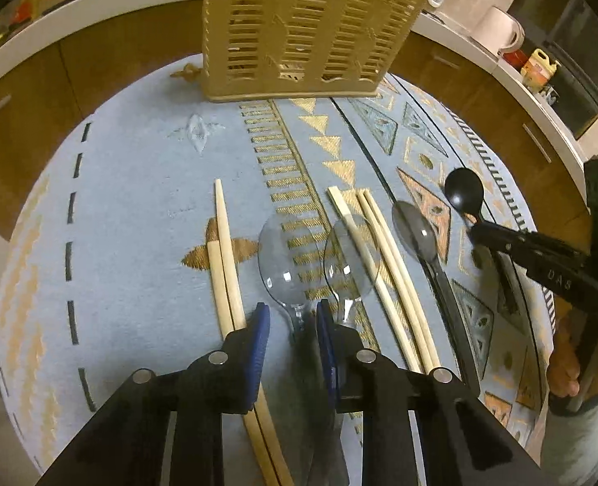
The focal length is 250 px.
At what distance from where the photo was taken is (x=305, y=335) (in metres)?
0.128

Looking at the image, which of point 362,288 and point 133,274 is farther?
point 362,288

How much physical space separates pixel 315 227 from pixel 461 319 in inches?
5.02

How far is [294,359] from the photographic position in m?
0.121

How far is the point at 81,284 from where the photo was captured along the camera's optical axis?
0.353 ft

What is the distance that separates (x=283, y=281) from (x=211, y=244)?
0.146 ft

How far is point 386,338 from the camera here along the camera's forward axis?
0.136 metres

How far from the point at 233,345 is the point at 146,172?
13.1 cm

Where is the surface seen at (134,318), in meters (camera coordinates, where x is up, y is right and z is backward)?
(-0.040, -0.088, -0.110)

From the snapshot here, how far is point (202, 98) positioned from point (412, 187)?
193 millimetres

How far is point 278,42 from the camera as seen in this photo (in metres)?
0.147

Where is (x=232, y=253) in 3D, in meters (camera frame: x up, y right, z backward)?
(-0.005, -0.036, -0.136)

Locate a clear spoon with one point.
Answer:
(289, 258)

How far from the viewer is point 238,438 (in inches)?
3.84

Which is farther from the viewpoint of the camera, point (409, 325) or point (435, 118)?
point (435, 118)

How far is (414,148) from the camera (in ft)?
0.698

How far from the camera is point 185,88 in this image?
185mm

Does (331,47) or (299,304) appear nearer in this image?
(299,304)
